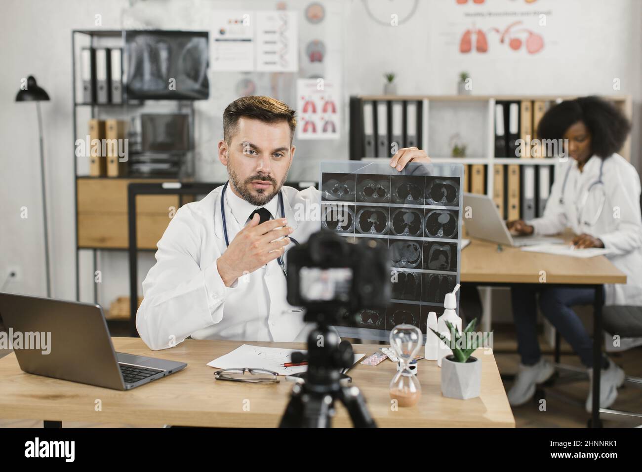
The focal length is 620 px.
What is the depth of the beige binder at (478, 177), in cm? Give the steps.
Endpoints: (477, 164), (477, 194)
Real span ~ 18.8 cm
Span in pixels = 194 - 164 = 30 px
Distance from the camera = focal length * real span / span in pixels = 620 * 18.8 / 30 = 388.5 cm
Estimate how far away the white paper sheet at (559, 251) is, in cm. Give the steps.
Endpoints: (522, 246), (606, 255)
Real span ~ 37.3 cm
Span in pixels = sqrt((606 - 522)**2 + (255 - 246)**2) = 84 px
Distance from the camera = focal length * real span / span in pixels = 620 * 37.3 / 84 = 275.3 cm
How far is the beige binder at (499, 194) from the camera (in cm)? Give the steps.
Endpoints: (501, 164), (501, 217)
Real span ~ 32.8 cm
Span in pixels = 217 - 164 = 53 px
Distance from the camera = focal length * real span / span in pixels = 620 * 32.8 / 53 = 383.7 cm
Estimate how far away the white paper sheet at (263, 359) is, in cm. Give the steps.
Endpoints: (211, 361), (305, 371)
Real span ~ 22.1 cm
Span in pixels = sqrt((305 - 211)**2 + (371 - 361)**2) = 95 px
Distance from the camera = focal length * real span / span in pixels = 620 * 22.1 / 95 = 144.2 cm
